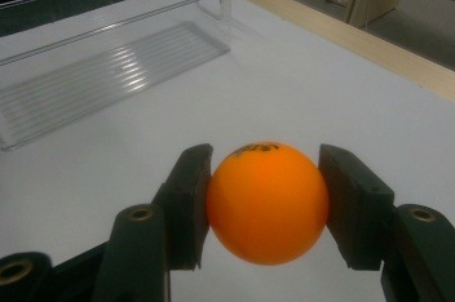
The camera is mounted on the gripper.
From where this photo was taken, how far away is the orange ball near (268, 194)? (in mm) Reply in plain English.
The distance from the camera to the orange ball near (268, 194) is 72 mm.
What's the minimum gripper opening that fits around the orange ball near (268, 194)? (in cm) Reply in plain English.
A gripper closing on the orange ball near (268, 194) needs an opening of about 3.5 cm.
